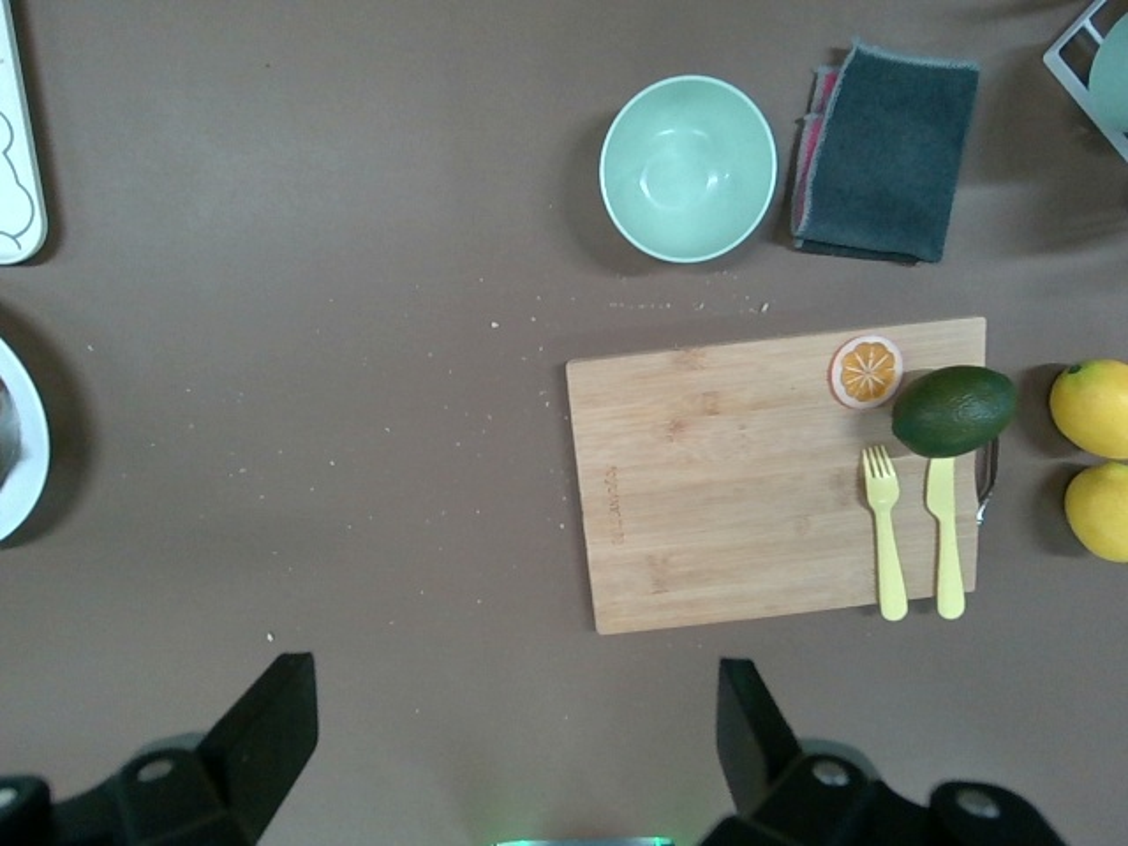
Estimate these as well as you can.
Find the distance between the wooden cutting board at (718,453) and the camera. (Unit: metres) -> Somewhere near 0.55m.
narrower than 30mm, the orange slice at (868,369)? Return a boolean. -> false
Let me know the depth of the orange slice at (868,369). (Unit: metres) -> Roughly 0.53m.
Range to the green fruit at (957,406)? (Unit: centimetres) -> It's about 48cm away.
